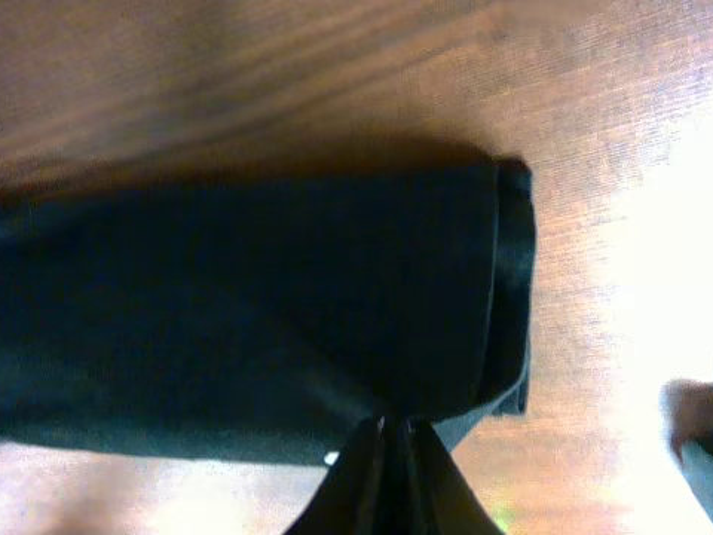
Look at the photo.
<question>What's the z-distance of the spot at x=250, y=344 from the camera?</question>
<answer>about 22.7 centimeters</answer>
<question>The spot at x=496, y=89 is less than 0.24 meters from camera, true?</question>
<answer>yes</answer>
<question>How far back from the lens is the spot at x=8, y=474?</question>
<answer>about 40.1 centimeters</answer>
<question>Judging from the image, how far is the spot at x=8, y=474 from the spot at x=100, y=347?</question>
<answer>about 24.6 centimeters</answer>
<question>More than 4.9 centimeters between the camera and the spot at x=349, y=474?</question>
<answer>yes</answer>
